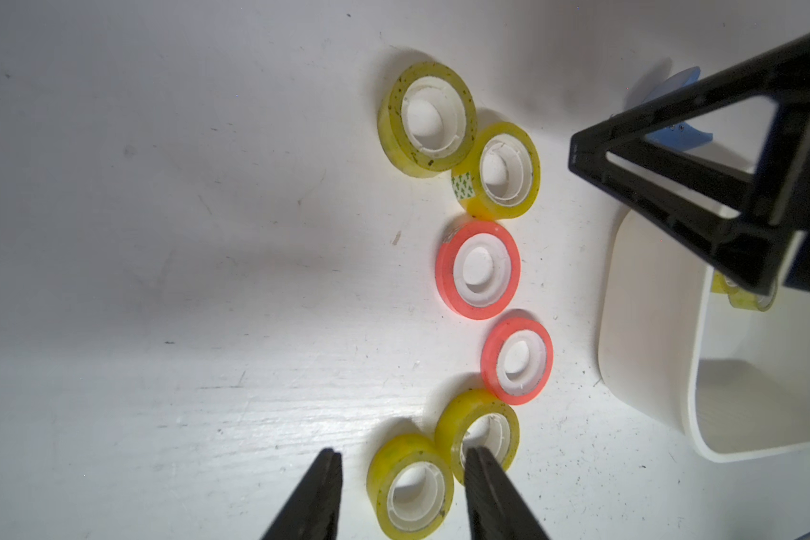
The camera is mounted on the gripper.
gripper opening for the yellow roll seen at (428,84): 5.1 centimetres
